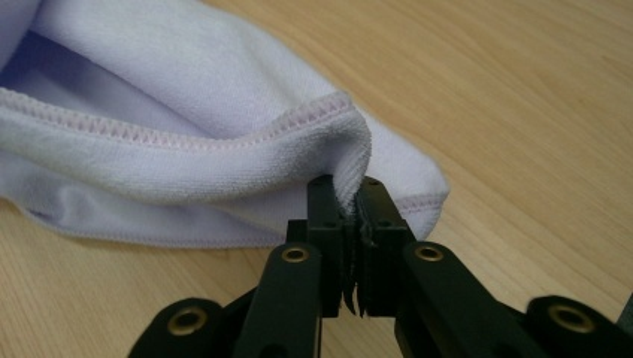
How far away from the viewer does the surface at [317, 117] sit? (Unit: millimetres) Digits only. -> 89
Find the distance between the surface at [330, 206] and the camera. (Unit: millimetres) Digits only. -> 86
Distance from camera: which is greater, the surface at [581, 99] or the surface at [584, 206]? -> surface at [581, 99]
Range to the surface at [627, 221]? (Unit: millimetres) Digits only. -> 179
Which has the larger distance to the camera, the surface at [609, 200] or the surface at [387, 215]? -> surface at [609, 200]
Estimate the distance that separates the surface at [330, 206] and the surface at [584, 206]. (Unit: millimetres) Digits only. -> 177
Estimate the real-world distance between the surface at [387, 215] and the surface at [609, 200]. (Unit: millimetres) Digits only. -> 182
